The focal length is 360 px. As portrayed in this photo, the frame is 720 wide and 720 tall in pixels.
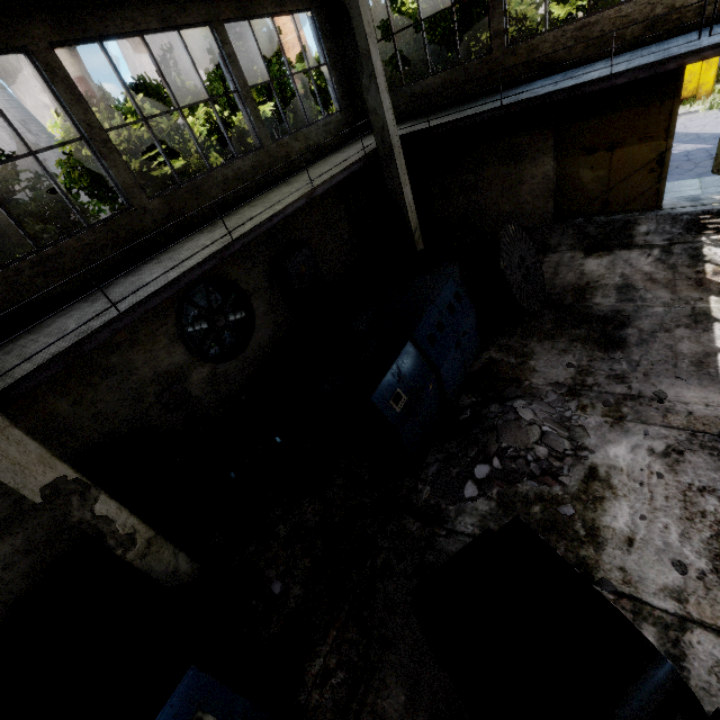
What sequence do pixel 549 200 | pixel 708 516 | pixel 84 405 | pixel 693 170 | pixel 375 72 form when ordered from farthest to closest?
pixel 693 170 > pixel 549 200 > pixel 375 72 > pixel 84 405 > pixel 708 516

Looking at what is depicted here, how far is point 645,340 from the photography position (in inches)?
274

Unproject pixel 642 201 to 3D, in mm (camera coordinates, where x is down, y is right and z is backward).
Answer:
(-4641, 8308, -10570)

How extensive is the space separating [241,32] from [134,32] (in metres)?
15.1

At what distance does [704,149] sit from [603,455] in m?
15.5

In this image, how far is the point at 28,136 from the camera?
176 feet

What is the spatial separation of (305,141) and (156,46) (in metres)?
92.1

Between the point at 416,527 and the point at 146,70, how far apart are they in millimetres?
103904

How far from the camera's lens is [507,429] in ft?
19.3

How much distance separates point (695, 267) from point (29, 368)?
12.4 m

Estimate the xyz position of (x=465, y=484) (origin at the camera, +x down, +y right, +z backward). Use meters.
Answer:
(2.02, 1.71, -5.86)

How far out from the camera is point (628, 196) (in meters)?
10.7

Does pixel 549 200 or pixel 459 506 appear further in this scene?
pixel 549 200

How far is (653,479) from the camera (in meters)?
5.04

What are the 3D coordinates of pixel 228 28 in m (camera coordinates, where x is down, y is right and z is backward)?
(-17.00, -6.72, -18.47)

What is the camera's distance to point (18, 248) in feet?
59.9

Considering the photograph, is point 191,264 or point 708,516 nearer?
point 708,516

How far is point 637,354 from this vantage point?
266 inches

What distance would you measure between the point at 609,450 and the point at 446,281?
408cm

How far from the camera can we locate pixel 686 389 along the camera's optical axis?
591 cm

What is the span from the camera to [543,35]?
9.12 meters

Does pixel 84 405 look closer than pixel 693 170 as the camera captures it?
Yes

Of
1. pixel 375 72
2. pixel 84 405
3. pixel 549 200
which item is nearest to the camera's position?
pixel 84 405
